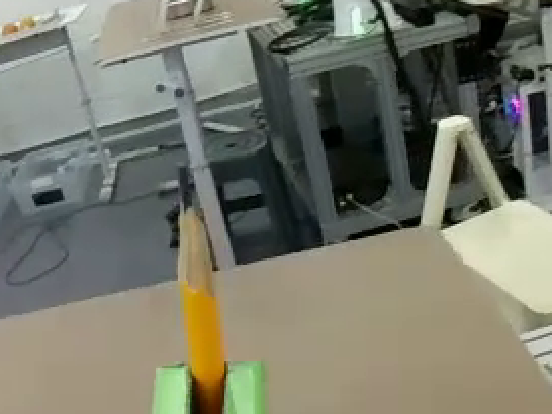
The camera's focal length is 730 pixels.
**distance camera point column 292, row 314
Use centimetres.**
I'd say 71 cm.

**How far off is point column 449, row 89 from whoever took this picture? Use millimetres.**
It's roughly 2512 mm from the lens.

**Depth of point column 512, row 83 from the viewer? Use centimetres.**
It's 249 cm away.

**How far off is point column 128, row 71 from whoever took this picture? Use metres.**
Maybe 3.98 m.

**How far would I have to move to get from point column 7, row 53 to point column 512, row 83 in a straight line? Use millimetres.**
I'd say 2117 mm.

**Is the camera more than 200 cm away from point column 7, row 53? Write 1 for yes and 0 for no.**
1

